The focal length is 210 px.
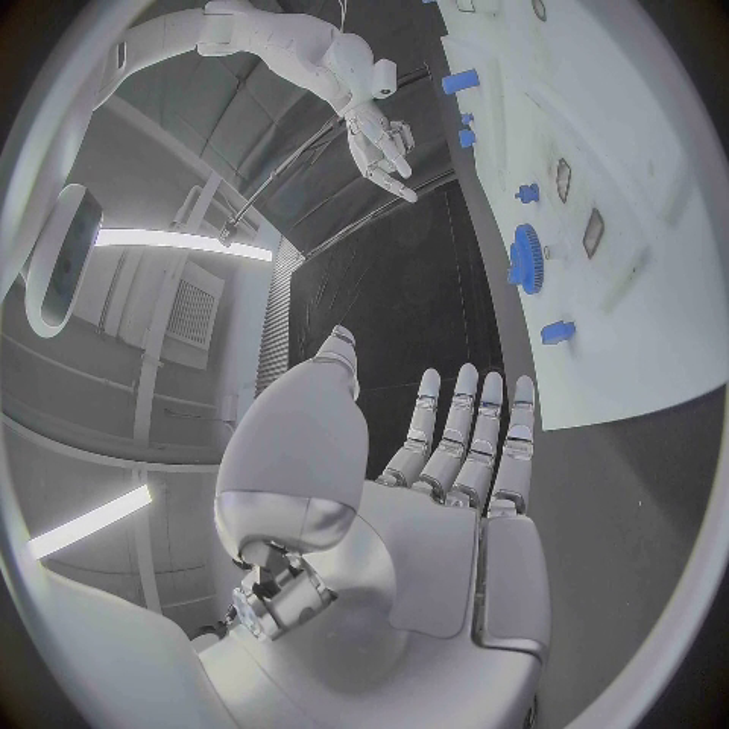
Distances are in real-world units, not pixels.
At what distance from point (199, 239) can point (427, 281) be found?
1746 mm

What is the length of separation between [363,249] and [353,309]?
1.049 feet

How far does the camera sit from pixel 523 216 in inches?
6.22

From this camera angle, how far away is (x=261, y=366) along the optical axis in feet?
6.679

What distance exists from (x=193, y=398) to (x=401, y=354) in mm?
2432

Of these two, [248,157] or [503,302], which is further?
[248,157]

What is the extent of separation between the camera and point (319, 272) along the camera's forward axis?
1530mm

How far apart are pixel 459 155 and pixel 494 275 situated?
1.109ft

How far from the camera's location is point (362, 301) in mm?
1201

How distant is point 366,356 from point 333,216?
0.920m

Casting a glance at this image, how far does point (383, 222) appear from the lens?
115.4 centimetres

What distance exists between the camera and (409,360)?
95.4 centimetres

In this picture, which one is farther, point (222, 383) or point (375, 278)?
point (222, 383)

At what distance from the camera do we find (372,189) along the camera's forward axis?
3.939 feet

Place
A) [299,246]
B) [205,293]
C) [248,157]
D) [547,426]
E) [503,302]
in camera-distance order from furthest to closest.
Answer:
1. [205,293]
2. [299,246]
3. [248,157]
4. [503,302]
5. [547,426]

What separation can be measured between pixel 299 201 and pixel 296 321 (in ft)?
2.542

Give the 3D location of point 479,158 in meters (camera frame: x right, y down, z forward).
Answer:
(0.188, -0.278, 0.251)

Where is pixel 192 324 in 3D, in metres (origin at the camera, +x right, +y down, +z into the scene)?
(-2.020, -0.385, 1.871)

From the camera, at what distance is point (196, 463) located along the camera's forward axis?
1.728 metres

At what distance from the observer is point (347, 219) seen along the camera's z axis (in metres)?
1.409

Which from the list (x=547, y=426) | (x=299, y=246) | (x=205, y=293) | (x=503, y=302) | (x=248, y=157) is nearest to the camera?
(x=547, y=426)

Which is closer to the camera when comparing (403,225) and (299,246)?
(403,225)

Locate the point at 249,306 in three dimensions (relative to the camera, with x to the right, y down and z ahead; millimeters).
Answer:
(-1336, -546, 2101)
